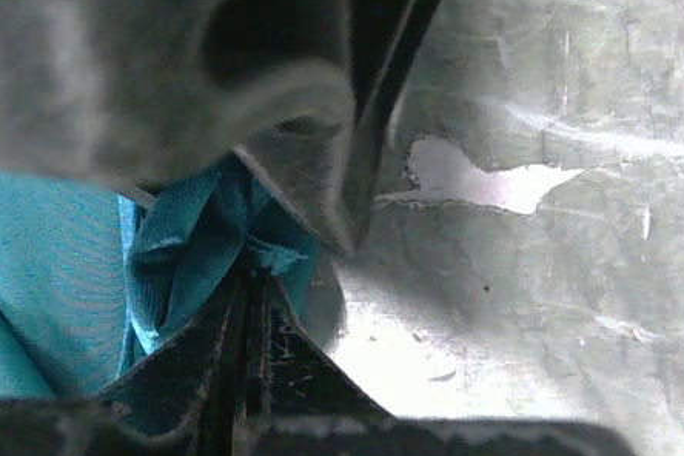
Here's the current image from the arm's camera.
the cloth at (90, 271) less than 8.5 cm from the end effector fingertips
Yes

